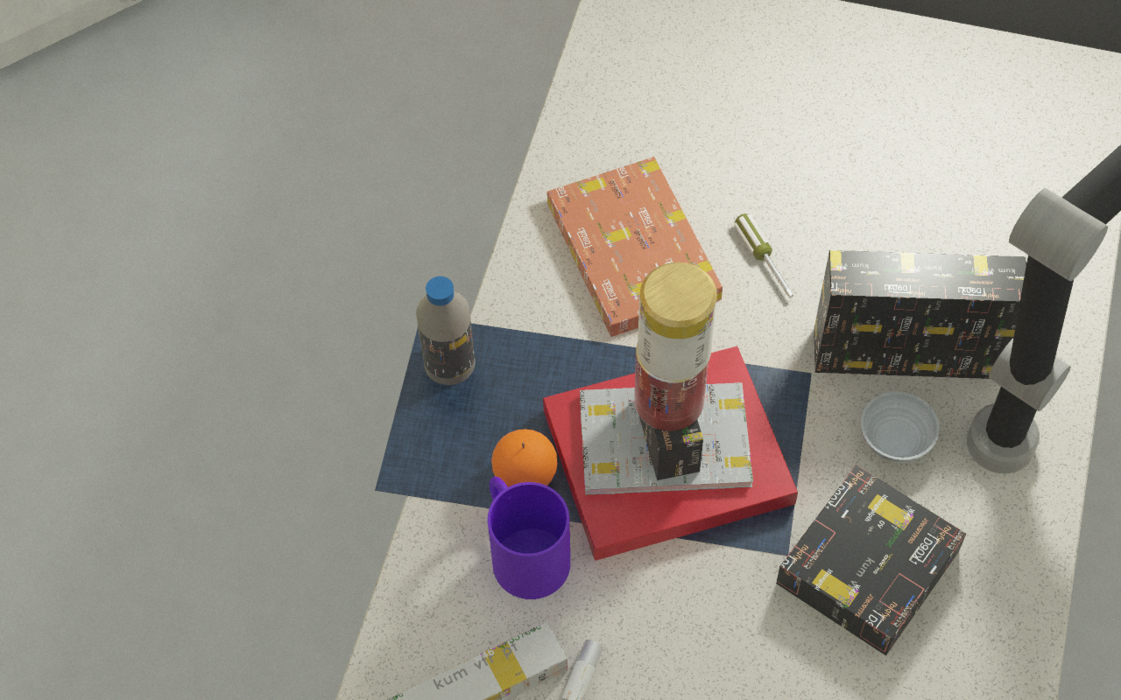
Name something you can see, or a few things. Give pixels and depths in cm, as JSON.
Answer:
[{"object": "screwdriver", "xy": [758, 246], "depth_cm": 214.7}, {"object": "bowl", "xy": [899, 426], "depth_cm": 203.9}]

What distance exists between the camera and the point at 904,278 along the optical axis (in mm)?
1951

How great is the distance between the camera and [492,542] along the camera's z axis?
187.0 centimetres

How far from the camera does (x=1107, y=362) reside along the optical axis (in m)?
2.859

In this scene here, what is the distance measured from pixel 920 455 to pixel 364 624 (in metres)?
0.630

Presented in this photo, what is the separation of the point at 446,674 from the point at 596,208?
0.612 meters

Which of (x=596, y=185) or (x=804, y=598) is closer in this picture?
(x=804, y=598)

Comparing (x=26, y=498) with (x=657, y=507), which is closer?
(x=657, y=507)

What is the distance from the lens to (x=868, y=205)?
2.202 m

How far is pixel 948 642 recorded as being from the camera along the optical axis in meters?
1.908

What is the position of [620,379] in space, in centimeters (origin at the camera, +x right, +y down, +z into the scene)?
(6.8, 3.3, 204.6)

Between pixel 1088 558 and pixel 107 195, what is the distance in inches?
66.56

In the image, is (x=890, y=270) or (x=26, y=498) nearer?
(x=890, y=270)

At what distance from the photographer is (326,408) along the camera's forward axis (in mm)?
2839

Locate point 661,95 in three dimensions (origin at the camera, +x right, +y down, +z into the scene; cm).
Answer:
(12.8, -32.2, 229.6)

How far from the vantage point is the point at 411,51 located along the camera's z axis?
126.52 inches

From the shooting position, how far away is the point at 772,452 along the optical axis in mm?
1994

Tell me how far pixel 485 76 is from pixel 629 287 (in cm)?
116.2
